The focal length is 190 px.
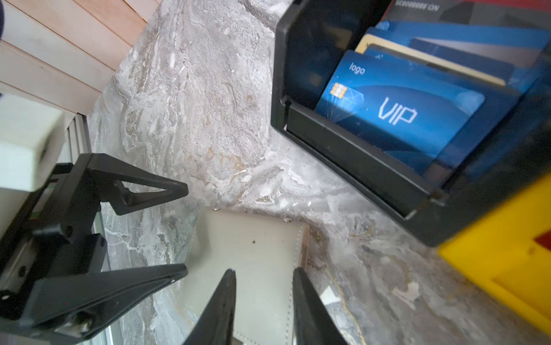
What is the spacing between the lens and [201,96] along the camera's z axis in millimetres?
257

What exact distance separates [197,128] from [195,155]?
0.113 feet

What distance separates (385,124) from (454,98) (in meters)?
0.034

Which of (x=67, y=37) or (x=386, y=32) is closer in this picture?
(x=386, y=32)

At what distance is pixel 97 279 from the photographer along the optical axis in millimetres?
114

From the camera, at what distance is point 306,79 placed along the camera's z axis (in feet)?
0.442

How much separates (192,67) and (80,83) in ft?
1.250

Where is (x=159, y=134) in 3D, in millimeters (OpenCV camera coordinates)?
(-152, -48, 283)

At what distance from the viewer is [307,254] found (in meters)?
0.142

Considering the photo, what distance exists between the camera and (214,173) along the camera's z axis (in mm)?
211

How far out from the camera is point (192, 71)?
281 millimetres

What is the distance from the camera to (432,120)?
11.3cm

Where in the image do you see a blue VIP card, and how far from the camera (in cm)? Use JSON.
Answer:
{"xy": [402, 113], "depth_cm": 12.2}

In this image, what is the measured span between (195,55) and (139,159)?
169 millimetres

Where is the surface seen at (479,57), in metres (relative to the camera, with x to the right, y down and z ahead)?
(0.122, -0.059, 0.108)

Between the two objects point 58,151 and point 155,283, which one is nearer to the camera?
point 58,151

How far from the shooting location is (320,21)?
0.114 m

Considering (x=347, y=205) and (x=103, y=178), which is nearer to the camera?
(x=347, y=205)
